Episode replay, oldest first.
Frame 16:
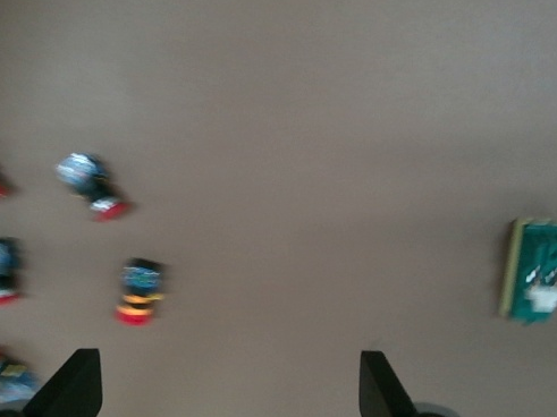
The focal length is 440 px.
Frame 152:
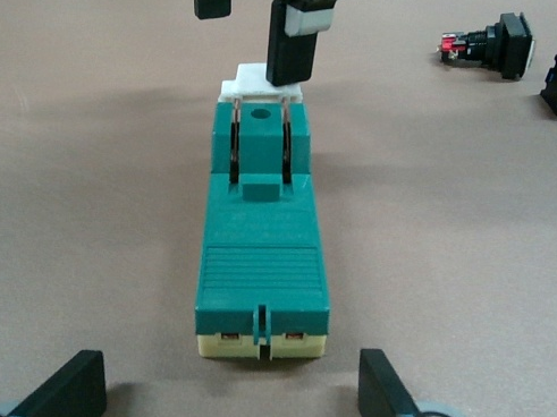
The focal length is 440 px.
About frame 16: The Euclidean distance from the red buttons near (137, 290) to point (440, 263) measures 15 inches.
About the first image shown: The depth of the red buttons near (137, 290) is 20 inches.
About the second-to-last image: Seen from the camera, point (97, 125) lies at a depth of 20 inches.
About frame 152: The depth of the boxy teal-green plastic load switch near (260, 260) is 6 inches.
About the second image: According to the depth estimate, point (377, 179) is 9 inches from the camera.
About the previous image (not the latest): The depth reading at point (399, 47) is 20 inches.
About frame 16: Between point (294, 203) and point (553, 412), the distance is 18 inches.
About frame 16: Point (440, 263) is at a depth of 22 inches.
